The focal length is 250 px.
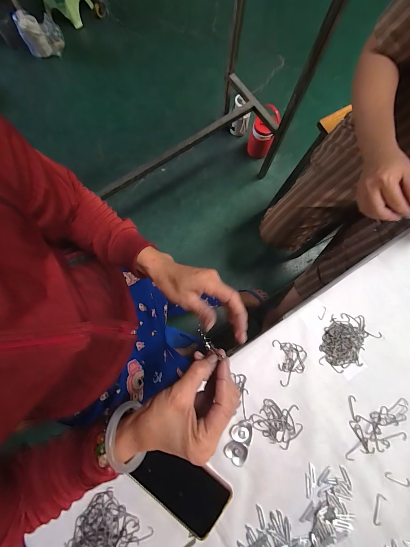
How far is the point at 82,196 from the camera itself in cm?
36.6

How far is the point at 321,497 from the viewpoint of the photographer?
397 mm

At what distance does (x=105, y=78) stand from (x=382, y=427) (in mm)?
1863

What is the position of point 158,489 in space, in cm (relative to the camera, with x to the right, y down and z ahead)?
(-7.0, 32.5, 39.2)

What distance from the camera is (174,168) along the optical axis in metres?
1.365

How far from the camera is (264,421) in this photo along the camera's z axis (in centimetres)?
41.5

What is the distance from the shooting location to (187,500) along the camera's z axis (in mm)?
391

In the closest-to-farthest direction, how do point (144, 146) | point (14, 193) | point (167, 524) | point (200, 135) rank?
point (14, 193) → point (167, 524) → point (200, 135) → point (144, 146)

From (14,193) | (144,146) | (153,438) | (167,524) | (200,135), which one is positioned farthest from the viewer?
(144,146)

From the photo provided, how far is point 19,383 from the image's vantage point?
0.743 feet

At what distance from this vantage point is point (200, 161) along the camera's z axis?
1.385 meters

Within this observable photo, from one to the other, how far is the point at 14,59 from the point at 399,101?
172.2 centimetres

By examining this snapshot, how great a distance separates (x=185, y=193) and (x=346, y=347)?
113.0 cm

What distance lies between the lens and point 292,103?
3.031 ft

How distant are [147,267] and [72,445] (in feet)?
0.750

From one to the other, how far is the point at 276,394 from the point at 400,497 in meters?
0.237

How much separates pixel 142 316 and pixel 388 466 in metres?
0.490

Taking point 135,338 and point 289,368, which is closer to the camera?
point 289,368

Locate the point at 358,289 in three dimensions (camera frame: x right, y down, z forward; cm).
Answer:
(28.2, 2.8, 45.5)

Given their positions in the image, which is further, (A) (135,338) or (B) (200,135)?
(B) (200,135)

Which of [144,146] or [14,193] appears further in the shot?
[144,146]

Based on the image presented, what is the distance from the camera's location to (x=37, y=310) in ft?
0.885

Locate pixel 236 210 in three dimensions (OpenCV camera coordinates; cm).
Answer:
(17.0, -34.7, 133.3)
